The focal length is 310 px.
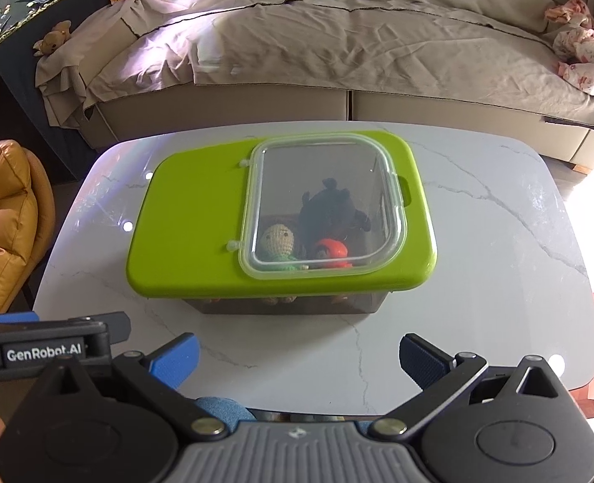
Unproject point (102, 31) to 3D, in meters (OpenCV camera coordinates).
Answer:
(-0.871, -0.971, 0.954)

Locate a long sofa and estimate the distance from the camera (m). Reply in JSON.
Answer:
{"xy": [339, 52], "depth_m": 0.865}

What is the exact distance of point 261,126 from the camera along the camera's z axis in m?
0.685

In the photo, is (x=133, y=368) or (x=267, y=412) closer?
(x=133, y=368)

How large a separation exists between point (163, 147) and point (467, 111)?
3.294ft

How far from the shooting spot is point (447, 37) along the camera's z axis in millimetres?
833

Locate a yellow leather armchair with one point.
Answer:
(2, 215)

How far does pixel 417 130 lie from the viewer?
632 mm

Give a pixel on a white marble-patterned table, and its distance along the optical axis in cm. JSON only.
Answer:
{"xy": [485, 249], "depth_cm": 46.9}

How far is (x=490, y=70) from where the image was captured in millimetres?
787

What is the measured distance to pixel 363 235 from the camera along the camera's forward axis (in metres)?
0.329

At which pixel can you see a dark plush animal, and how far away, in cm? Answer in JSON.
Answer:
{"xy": [330, 210], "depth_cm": 35.1}

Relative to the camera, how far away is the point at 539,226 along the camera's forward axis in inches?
18.90

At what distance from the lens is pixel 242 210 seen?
366 millimetres

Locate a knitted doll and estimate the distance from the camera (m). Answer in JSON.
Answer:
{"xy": [279, 242], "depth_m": 0.338}

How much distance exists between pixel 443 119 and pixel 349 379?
99.7cm

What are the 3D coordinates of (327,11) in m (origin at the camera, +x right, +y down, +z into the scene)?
(0.122, -0.935, 1.003)

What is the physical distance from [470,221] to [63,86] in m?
1.481

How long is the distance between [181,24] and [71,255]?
118.0 centimetres

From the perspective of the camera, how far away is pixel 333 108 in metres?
1.055

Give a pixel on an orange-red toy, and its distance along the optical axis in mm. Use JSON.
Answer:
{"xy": [330, 249], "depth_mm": 326}

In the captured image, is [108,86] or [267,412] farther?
[108,86]

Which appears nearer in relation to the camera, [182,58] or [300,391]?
[300,391]
